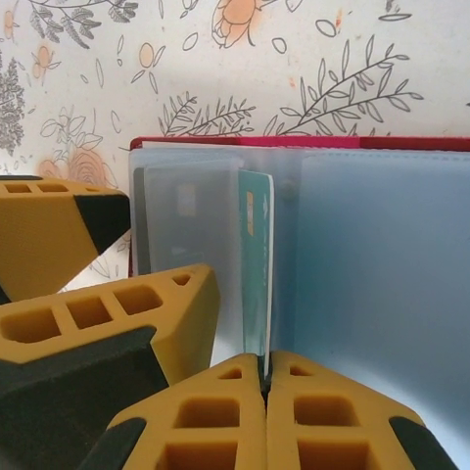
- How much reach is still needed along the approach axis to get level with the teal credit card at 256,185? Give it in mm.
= 34
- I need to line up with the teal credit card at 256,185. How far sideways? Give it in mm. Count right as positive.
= -3
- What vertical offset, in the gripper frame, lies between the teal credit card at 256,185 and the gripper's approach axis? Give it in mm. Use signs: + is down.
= -37
